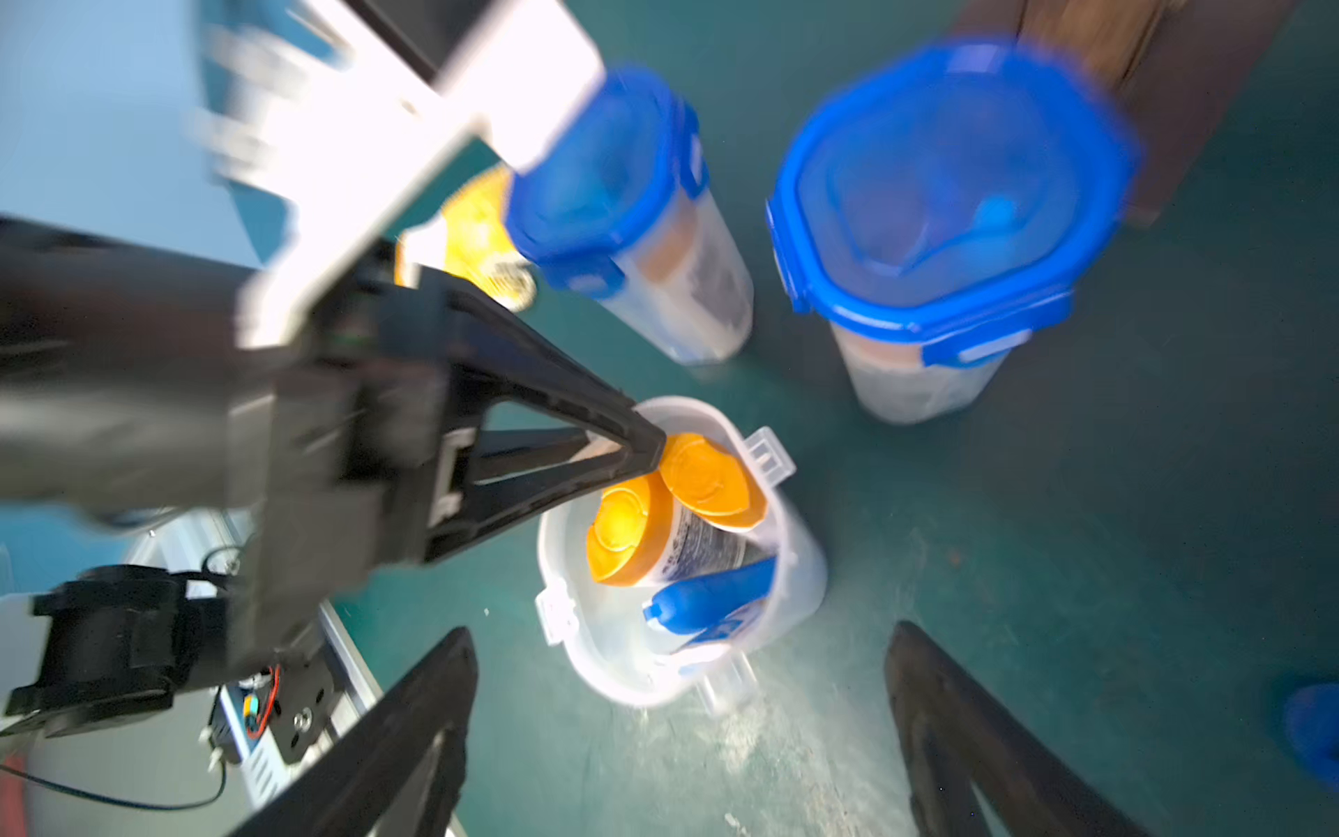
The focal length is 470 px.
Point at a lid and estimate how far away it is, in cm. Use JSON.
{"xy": [946, 201], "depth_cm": 14.0}
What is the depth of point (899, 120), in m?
0.15
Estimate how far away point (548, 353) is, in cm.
13.9
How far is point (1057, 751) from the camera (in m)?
0.20
